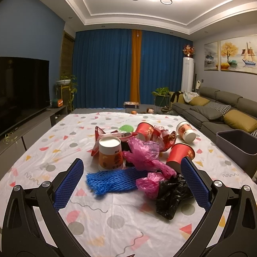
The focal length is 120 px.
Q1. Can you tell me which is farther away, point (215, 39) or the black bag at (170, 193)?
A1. point (215, 39)

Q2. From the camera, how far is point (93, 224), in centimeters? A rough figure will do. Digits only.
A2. 16

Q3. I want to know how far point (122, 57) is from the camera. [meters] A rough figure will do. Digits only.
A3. 2.87

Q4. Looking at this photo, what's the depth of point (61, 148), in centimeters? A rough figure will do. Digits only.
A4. 38

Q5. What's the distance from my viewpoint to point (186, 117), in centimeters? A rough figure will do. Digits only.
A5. 198

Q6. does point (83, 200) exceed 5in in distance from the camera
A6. yes

